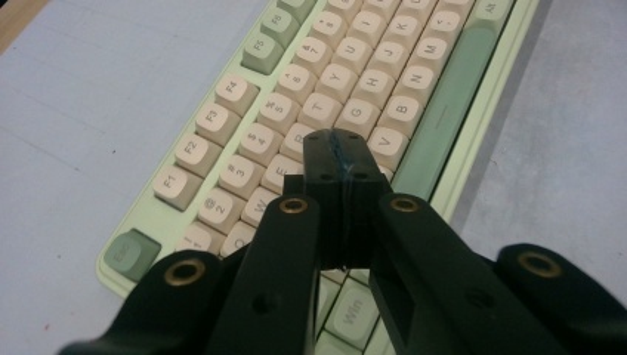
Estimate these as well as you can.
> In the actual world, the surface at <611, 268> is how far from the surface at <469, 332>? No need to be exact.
142 millimetres
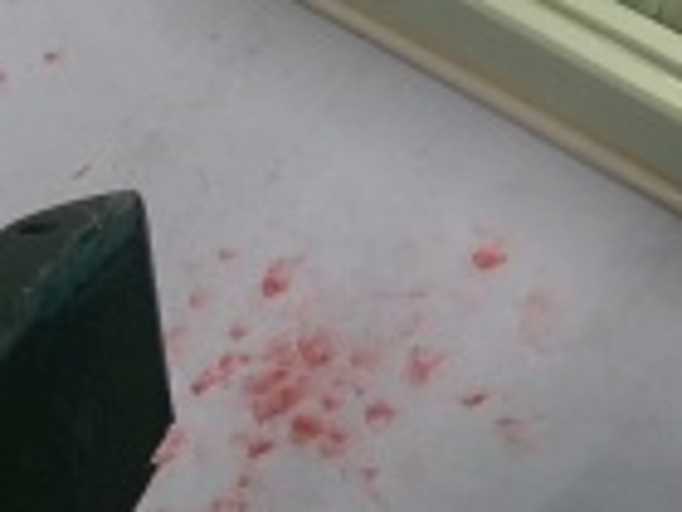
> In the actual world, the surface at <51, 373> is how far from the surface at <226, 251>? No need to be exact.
79 millimetres
